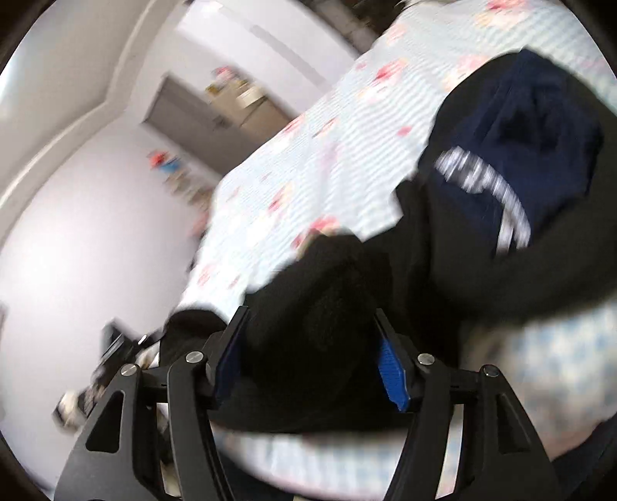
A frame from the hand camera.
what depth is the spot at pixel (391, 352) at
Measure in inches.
Close to 3.2 inches.
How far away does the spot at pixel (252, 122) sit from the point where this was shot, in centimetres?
The camera is 193.6 centimetres from the spot at pixel (252, 122).
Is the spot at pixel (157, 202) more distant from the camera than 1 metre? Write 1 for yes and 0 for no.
1
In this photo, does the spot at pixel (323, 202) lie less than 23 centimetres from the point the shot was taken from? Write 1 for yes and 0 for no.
0
